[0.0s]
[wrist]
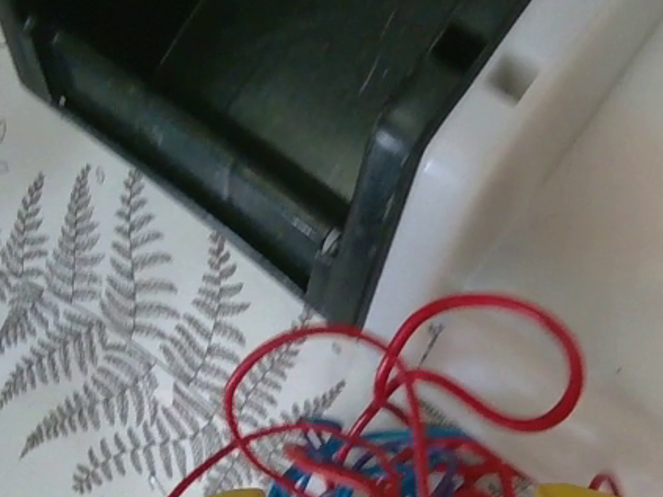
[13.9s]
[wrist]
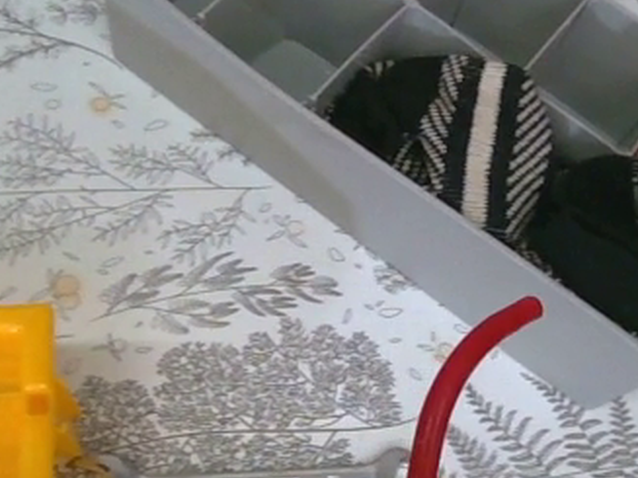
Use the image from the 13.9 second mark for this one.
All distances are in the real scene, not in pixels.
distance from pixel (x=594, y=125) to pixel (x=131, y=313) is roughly 10 in
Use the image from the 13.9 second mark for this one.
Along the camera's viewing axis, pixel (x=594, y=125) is 16 in out.
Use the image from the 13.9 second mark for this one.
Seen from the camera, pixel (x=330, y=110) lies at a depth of 13 in.
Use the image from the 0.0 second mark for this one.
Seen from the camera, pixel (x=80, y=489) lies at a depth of 8 in.
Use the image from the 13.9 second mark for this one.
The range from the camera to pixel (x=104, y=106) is 15 in.
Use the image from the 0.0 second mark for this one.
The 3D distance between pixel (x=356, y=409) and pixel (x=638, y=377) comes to 3 in.
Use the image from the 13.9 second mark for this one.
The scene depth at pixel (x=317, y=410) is 13 in.
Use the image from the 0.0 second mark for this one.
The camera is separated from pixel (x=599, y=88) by 6 in.
